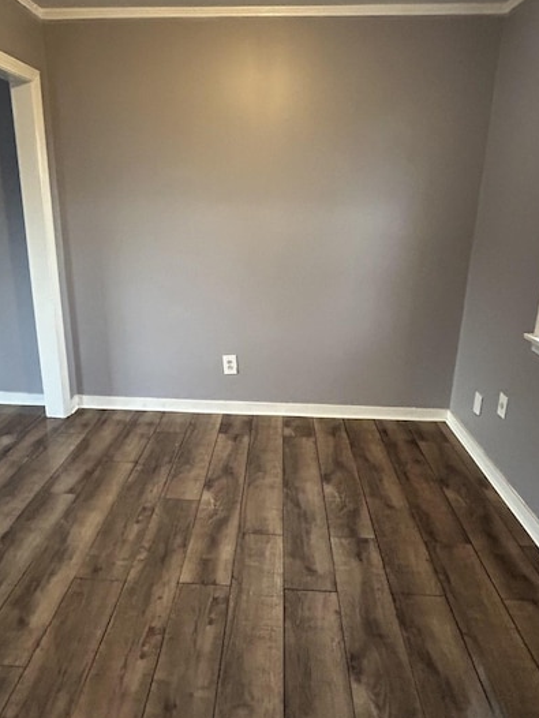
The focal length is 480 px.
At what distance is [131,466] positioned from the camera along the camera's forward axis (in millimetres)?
2646

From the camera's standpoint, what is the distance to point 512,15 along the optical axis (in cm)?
247

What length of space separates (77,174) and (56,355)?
1.14 meters

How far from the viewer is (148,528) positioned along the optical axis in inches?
85.2

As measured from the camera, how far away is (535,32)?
2258 millimetres

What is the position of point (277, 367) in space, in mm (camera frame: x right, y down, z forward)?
(44, 48, 3212)

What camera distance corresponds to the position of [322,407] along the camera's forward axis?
129 inches

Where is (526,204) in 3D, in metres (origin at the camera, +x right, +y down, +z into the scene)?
(1.22, -0.75, 2.34)

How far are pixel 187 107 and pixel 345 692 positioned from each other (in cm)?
284

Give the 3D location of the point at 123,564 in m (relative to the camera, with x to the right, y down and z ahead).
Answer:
(-0.59, 0.82, 1.96)

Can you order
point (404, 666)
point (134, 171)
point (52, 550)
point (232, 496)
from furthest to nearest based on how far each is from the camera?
point (134, 171) > point (232, 496) > point (52, 550) > point (404, 666)

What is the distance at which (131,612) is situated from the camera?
174cm

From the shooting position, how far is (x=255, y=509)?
231 cm

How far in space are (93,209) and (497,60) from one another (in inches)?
96.8

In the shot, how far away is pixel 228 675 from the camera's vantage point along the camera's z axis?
1.54 meters

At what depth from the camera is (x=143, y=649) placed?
161cm

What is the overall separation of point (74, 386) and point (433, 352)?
7.87ft

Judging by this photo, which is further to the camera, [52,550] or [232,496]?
[232,496]

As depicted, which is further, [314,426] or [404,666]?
[314,426]

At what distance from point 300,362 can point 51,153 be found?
201 centimetres

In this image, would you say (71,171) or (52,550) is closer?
(52,550)

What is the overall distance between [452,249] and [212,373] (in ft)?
5.56

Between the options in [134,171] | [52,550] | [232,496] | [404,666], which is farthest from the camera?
[134,171]
